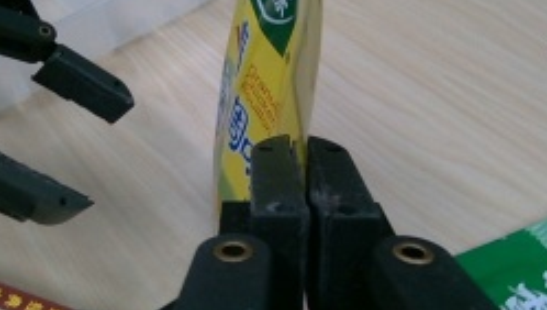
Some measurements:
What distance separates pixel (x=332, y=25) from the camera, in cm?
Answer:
About 37.7 centimeters from the camera.
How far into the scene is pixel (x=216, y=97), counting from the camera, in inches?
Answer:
It's about 12.8 inches away.
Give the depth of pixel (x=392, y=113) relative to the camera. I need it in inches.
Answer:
Close to 12.7 inches.
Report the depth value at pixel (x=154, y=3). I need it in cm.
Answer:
34.2 centimeters.
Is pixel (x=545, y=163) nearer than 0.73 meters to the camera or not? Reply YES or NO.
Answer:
YES
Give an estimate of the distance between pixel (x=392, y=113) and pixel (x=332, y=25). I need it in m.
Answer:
Approximately 0.097 meters.
